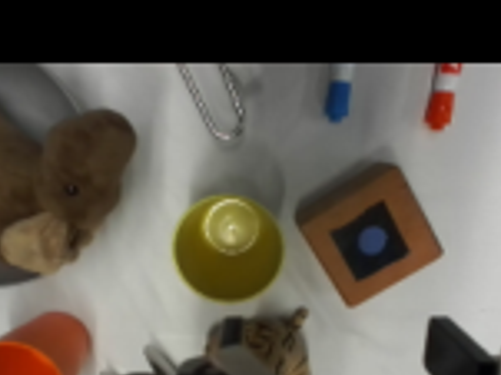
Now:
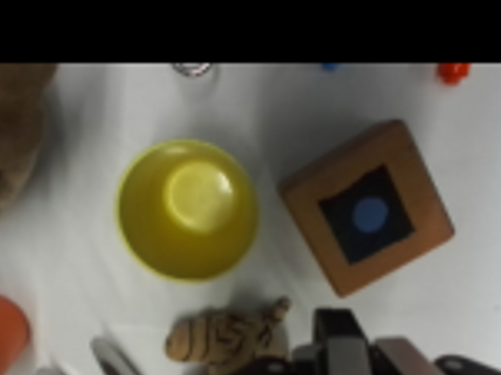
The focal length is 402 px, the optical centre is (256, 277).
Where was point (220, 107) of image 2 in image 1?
[246, 155]
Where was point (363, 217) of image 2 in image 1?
[366, 242]
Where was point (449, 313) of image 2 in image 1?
hidden
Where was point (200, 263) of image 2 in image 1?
[235, 285]
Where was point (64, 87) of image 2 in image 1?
hidden
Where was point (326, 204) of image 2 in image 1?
[336, 233]
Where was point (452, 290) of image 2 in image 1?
[445, 297]
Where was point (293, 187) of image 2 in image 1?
[309, 221]
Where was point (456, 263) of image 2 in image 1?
[447, 275]
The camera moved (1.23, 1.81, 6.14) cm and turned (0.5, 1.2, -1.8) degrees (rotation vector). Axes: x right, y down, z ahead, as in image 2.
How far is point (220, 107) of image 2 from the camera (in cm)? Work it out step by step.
In image 1: (246, 155)
Lens distortion: small
With the camera's turn undone = (246, 155) rotated by (-0.5, -1.2, 1.8) degrees = (241, 158)
Parallax in y = 158 - 107 = 51 px
Pixels from centre = 158 - 277 = -119 px
Depth = (focal length * move down - pixels from centre * move ahead) / parallax = (402 * 1.81 - (-119) * 6.14) / 51 = (727.62 - (-730.66)) / 51 = 1458.28 / 51 = 28.6 cm
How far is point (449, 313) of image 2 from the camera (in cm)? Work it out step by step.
In image 1: hidden, so can't triangulate
Estimated depth ~ 32.9 cm
